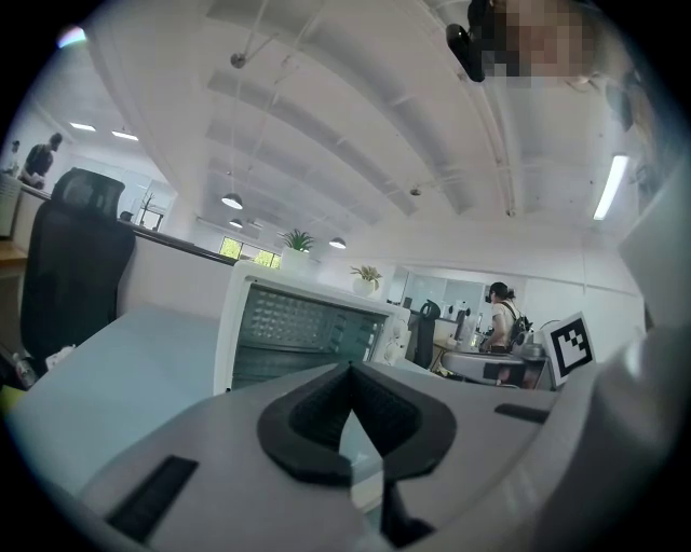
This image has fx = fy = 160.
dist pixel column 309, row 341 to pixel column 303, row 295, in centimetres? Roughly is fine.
They're about 33 centimetres apart.
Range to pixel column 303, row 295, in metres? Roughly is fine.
0.26 metres or so.
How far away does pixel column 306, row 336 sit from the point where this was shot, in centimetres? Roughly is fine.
About 53 centimetres.
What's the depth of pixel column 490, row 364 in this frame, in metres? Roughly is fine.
Pixel column 490, row 364 sits about 0.14 metres away.
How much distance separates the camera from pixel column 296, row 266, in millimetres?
Maybe 296 millimetres.
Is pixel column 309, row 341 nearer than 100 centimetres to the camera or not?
yes
